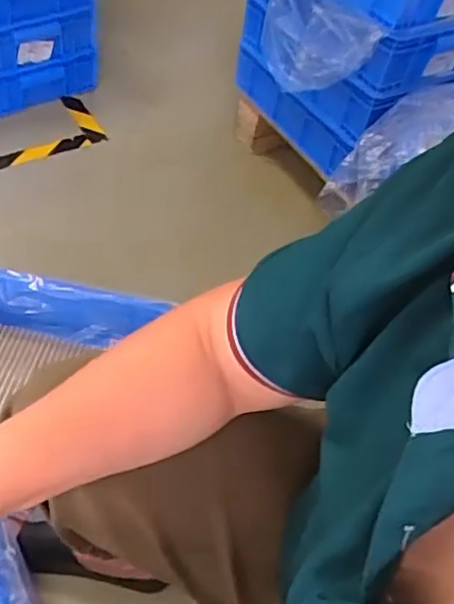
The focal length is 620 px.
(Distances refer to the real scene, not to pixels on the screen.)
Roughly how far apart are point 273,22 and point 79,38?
0.54 metres

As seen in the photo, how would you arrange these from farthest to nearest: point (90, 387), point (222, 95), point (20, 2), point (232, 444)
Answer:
point (222, 95) → point (20, 2) → point (232, 444) → point (90, 387)

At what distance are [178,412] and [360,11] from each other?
0.78 metres

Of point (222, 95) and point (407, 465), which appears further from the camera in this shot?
point (222, 95)

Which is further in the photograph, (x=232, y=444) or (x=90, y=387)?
(x=232, y=444)

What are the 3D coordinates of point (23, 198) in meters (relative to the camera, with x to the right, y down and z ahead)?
(-0.444, -0.225, 1.334)

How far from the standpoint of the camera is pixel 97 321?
103.0cm

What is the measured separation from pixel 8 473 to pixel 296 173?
1252 mm

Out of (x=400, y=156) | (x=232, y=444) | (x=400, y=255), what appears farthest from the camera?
(x=400, y=156)

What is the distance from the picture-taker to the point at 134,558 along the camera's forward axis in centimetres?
50.5

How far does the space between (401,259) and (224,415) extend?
0.22m

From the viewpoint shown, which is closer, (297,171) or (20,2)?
(20,2)

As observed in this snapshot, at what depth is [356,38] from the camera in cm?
99.8

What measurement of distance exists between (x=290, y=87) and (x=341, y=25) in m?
0.13

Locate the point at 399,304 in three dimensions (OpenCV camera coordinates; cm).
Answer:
(7.6, 0.1, 28.3)

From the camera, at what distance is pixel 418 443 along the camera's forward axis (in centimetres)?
23.7

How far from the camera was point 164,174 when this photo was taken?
4.953 feet

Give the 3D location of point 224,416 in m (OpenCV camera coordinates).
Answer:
(-0.002, 0.084, 0.460)

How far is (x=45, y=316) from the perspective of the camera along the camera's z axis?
3.313 ft

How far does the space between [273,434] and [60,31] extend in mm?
1190

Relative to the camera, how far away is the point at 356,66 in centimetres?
103.1

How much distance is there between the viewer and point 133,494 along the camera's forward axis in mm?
459

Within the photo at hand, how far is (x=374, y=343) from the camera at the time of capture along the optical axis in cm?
29.7
